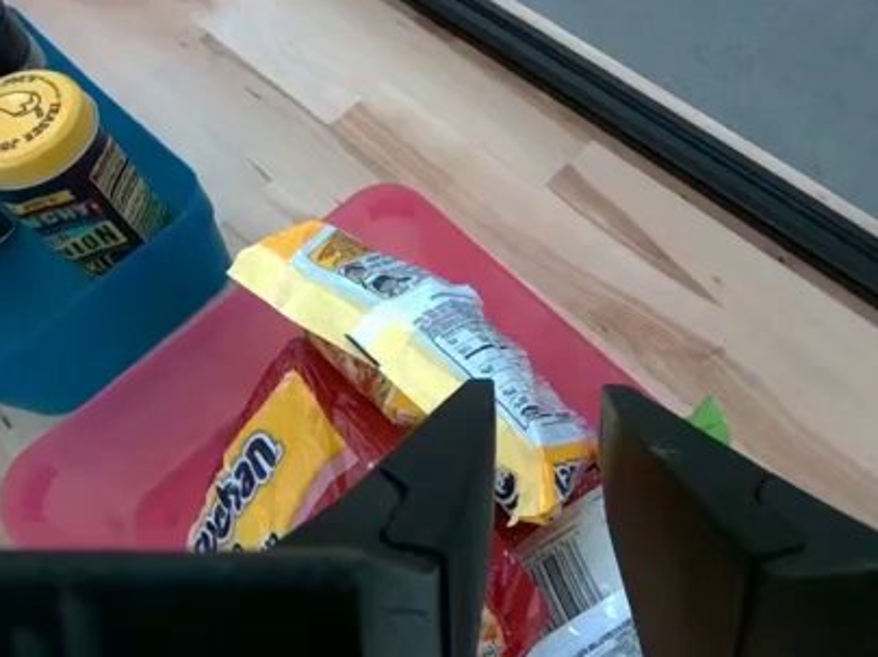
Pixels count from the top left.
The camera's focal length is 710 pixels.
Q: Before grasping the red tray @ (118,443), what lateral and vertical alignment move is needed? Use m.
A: Move the gripper 0.152 m to the left and 0.093 m down.
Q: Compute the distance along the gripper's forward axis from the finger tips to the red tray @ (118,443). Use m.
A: Around 0.137 m to go.
